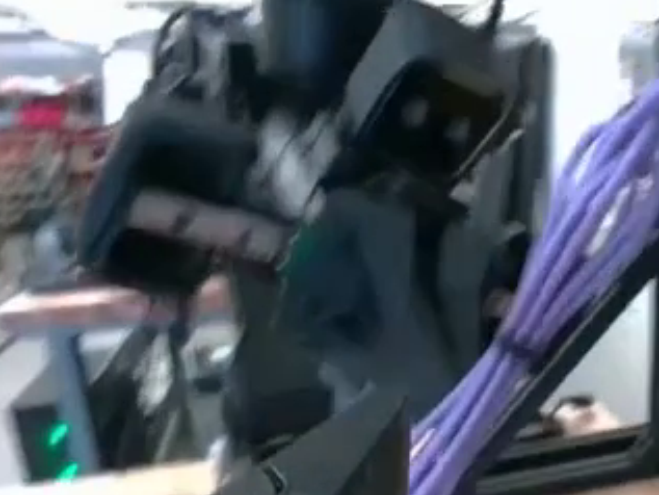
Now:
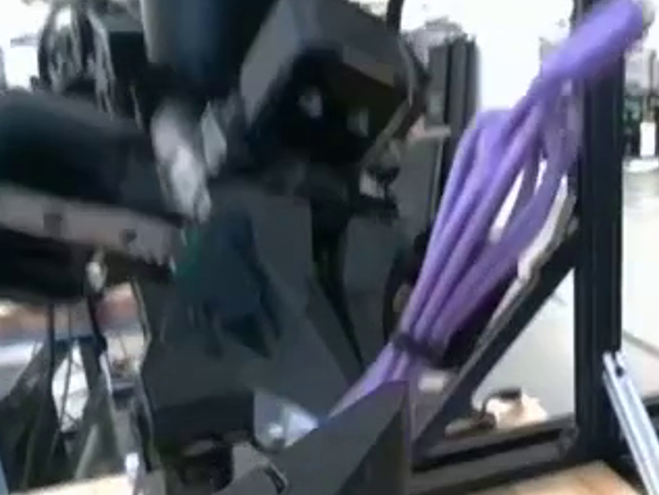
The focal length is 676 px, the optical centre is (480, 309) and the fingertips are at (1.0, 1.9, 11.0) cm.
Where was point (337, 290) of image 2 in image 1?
[436, 292]
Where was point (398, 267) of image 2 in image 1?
[491, 271]
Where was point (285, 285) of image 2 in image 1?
[387, 287]
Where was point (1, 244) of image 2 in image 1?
[131, 241]
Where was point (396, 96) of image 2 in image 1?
[496, 107]
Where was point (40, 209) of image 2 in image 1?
[172, 210]
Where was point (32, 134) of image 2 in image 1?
[169, 141]
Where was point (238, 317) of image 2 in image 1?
[342, 314]
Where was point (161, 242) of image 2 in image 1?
[272, 242]
